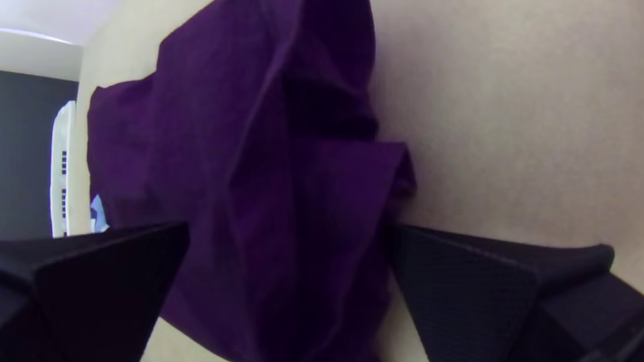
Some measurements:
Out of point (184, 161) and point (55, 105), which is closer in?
Should be point (184, 161).
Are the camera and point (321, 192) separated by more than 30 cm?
No.
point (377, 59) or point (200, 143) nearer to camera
Point (200, 143), it seems.
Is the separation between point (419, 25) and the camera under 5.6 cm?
No.
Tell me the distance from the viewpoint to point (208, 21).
The depth is 10.0 cm.
